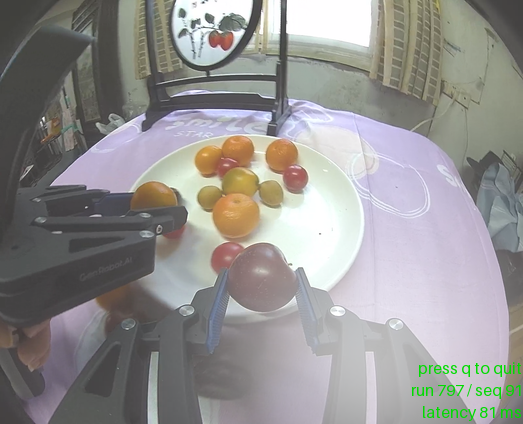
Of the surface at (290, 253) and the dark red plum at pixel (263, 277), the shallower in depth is the dark red plum at pixel (263, 277).
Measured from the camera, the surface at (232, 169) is twenty-one centimetres away.
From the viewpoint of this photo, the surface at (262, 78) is thirty-three centimetres away.
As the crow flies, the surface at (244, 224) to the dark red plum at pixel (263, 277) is eight centimetres.
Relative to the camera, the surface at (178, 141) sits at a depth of thirty-three centimetres.
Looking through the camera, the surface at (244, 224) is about seventeen centimetres away.
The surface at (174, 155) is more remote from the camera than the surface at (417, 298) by eleven centimetres.
